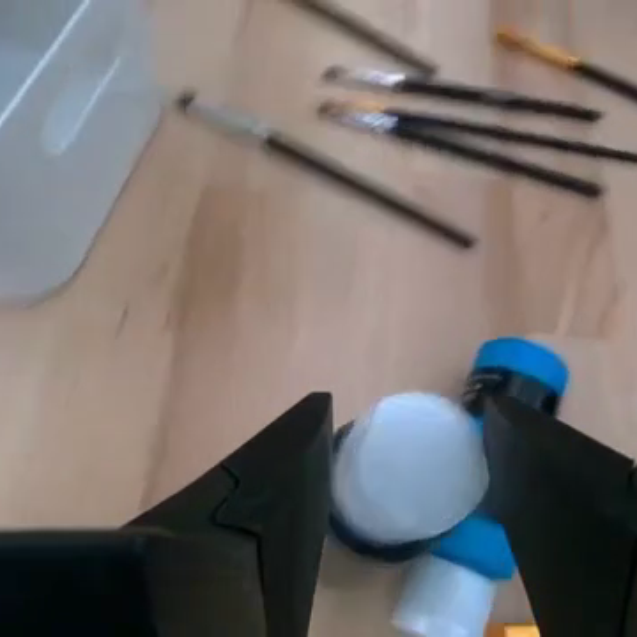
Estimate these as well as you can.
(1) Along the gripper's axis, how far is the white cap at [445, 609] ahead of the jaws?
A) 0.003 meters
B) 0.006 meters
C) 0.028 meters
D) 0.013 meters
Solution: C
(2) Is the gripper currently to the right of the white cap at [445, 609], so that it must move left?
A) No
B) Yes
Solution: A
